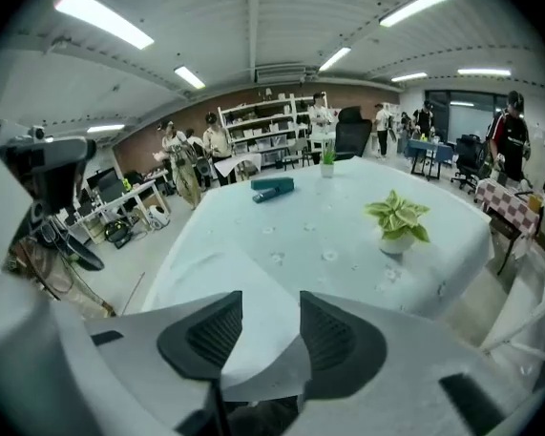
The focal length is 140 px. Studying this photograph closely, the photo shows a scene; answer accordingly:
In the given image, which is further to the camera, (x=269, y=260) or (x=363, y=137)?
(x=363, y=137)

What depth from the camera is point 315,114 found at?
8.713 ft

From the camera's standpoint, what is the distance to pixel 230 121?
3.692 meters

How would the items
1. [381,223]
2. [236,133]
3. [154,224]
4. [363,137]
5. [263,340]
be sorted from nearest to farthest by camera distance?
[263,340], [381,223], [363,137], [154,224], [236,133]

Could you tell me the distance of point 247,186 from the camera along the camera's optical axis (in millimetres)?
561

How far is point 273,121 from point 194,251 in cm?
458.8

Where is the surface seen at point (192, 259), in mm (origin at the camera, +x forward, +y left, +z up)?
(244, 152, -77)

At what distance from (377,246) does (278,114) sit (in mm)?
4700

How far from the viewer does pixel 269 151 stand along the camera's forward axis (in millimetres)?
4083

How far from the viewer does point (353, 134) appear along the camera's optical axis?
1.262 meters

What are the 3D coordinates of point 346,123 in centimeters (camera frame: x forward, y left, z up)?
(130.5, -80.7, 102.7)

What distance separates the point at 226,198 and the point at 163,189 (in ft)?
15.563

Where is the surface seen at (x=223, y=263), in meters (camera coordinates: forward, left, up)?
(0.223, 0.080, -0.076)

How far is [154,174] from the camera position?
3.639 m

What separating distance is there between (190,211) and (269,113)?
11.539 feet

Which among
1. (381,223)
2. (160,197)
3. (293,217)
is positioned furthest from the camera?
(160,197)

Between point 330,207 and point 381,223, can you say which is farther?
point 330,207

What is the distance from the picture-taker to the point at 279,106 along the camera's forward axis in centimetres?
363.1

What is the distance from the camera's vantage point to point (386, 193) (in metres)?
0.337

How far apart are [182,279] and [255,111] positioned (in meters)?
4.727

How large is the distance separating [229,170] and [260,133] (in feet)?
9.156

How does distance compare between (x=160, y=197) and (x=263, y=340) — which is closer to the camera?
(x=263, y=340)

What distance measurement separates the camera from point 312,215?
1.012ft
